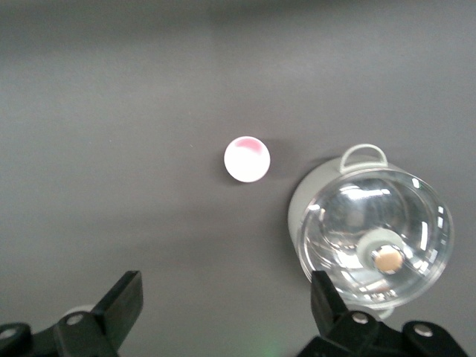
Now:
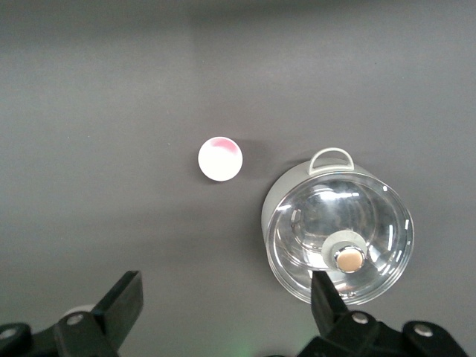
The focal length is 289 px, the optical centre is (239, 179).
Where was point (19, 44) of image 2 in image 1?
[40, 50]
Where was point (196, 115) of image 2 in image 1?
[219, 116]
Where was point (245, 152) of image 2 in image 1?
[270, 152]
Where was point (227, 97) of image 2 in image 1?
[250, 96]
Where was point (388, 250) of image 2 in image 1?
[422, 248]
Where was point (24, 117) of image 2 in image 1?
[45, 124]
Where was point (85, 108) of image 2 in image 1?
[106, 113]
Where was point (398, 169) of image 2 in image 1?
[428, 164]
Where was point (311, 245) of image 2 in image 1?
[339, 245]
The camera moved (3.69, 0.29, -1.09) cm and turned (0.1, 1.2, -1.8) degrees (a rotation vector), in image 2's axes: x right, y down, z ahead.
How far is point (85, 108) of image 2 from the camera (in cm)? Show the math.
In image 1: (106, 113)
Lens distortion: small
With the camera's turn undone = (106, 113) rotated by (-0.1, -1.2, 1.8) degrees = (101, 109)
Parallax in x = 101 - 85 = 16 px
Pixels from centre = 101 - 239 = -138 px
Depth = (focal length * move right - pixels from centre * move ahead) / parallax = (289 * 3.69 - (-138) * (-1.09)) / 16 = (1066.41 - 150.42) / 16 = 915.99 / 16 = 57.2 cm
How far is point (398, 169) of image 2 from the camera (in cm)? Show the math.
In image 1: (428, 164)
Lens distortion: small
With the camera's turn undone = (428, 164) rotated by (-0.1, -1.2, 1.8) degrees = (420, 170)
Parallax in x = 420 - 398 = 22 px
Pixels from centre = 420 - 239 = 181 px
Depth = (focal length * move right - pixels from centre * move ahead) / parallax = (289 * 3.69 - 181 * (-1.09)) / 22 = (1066.41 - (-197.29)) / 22 = 1263.7 / 22 = 57.4 cm
